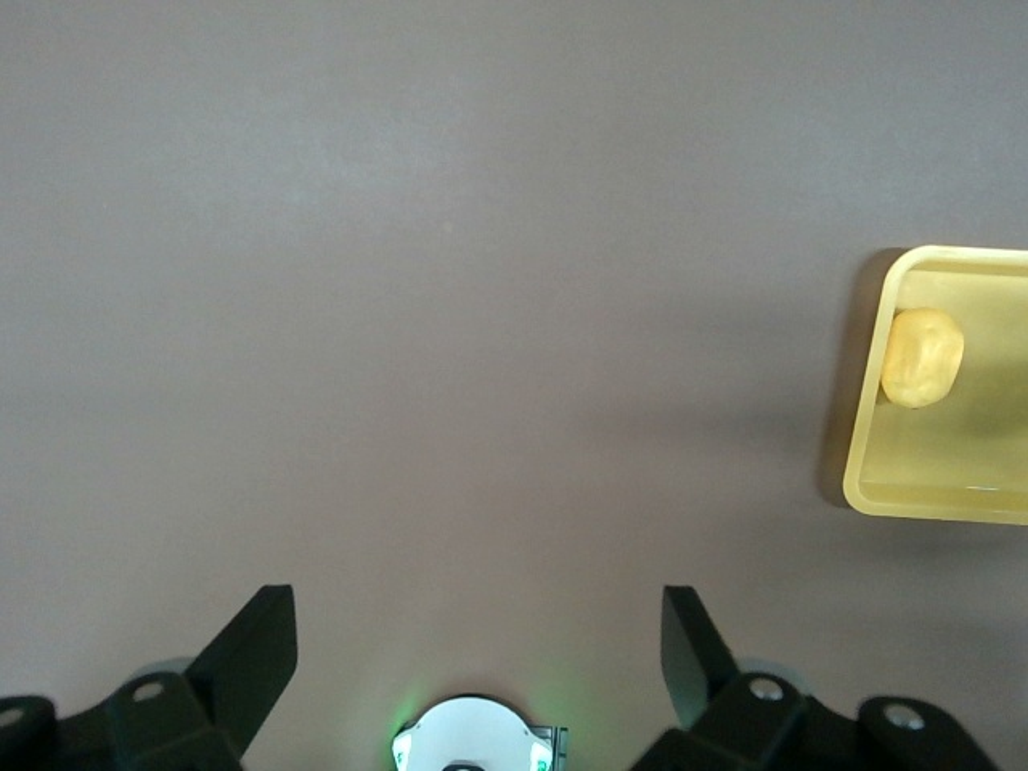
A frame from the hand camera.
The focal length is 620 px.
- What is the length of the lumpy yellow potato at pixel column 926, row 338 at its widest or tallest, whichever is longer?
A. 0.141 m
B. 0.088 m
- B
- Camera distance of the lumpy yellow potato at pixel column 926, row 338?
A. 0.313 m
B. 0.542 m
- B
